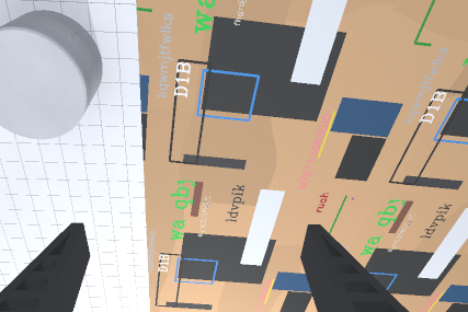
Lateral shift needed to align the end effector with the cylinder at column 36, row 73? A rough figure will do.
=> Maybe 8 centimetres to the left.
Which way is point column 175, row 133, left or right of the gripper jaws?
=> Confirmed: left.
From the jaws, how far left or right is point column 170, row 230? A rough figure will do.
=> Looks like 2 centimetres to the left.
